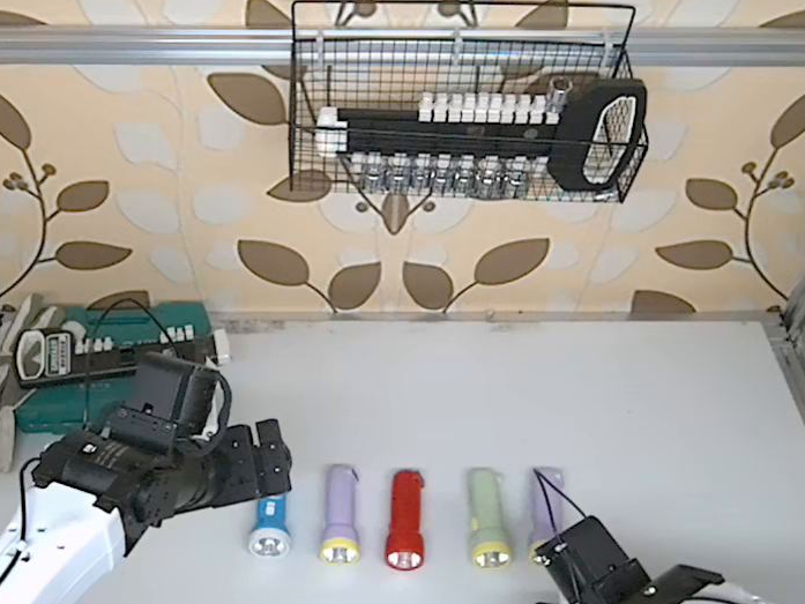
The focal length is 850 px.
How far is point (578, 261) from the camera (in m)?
1.19
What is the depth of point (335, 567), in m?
0.96
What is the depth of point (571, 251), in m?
1.18
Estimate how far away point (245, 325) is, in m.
1.22
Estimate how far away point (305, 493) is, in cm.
103.7
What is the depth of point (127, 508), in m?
0.55
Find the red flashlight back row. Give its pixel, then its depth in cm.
(404, 550), 96.4 cm
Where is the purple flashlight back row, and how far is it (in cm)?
(338, 546), 96.4 cm
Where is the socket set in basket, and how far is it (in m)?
(589, 134), 0.848 m
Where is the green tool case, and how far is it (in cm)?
(51, 408), 106.8 cm
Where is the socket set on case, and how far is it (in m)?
(37, 357), 1.099 m
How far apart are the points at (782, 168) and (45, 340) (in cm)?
96.5
